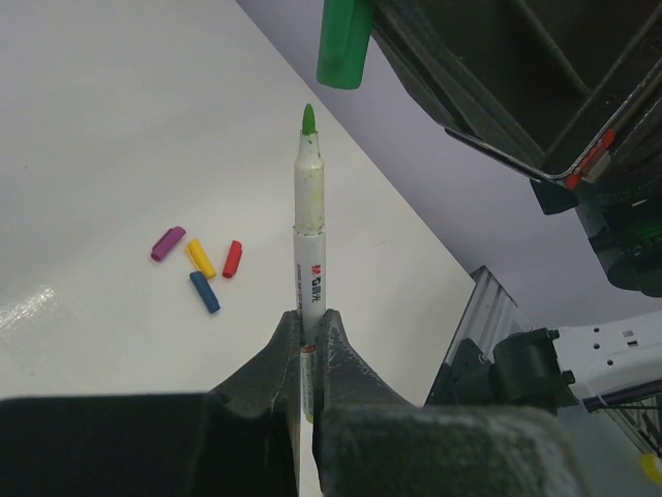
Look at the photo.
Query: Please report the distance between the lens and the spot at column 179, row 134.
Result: 0.464 m
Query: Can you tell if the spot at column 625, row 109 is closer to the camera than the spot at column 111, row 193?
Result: yes
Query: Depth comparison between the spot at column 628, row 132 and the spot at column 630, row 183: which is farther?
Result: the spot at column 630, row 183
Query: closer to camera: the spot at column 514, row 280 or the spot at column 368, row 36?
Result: the spot at column 368, row 36
